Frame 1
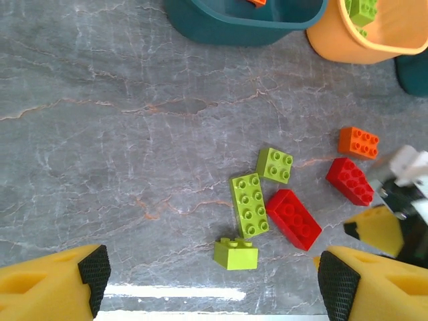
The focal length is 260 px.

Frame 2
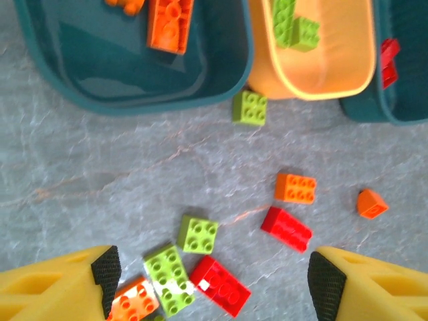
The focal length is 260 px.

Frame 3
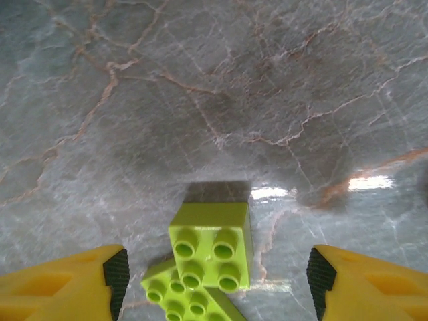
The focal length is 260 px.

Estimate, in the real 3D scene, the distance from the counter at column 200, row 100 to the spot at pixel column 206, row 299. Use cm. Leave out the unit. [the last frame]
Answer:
9.8
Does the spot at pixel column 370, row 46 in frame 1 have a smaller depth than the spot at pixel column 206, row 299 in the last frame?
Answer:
no
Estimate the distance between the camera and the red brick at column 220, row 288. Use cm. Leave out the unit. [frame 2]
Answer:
26.7
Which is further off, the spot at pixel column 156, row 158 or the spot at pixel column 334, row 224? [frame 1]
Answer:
spot at pixel column 334, row 224
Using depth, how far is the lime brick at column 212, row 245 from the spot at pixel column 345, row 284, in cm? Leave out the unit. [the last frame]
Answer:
4.9
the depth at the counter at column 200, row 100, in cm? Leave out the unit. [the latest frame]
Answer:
10.5
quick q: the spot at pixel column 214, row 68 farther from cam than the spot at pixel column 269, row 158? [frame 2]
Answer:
no
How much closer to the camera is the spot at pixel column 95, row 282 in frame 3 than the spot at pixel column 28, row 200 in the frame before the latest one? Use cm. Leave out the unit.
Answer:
13.4
